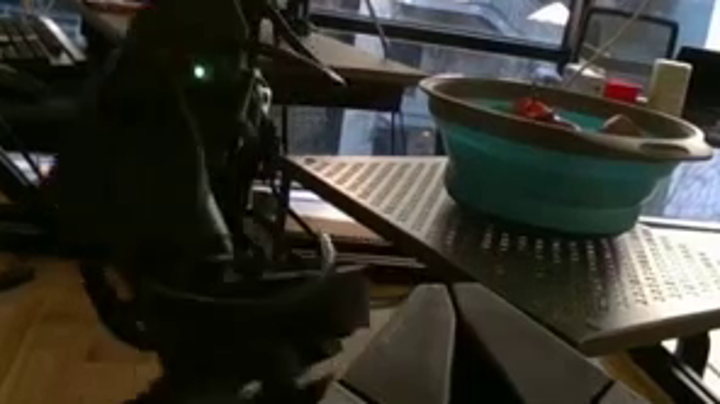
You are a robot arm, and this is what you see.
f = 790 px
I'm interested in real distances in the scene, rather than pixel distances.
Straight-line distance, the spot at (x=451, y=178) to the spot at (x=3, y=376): 32.4 cm.
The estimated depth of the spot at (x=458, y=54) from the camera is 351.5 cm.
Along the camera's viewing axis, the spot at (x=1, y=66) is 99.2 cm out.
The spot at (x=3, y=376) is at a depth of 52.1 cm.
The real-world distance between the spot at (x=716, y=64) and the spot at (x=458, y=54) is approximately 119.1 cm.
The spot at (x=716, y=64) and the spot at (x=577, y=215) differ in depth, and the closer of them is the spot at (x=577, y=215).
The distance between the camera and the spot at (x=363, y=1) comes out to 341.5 cm.
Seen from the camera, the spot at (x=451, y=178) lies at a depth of 55.5 cm.
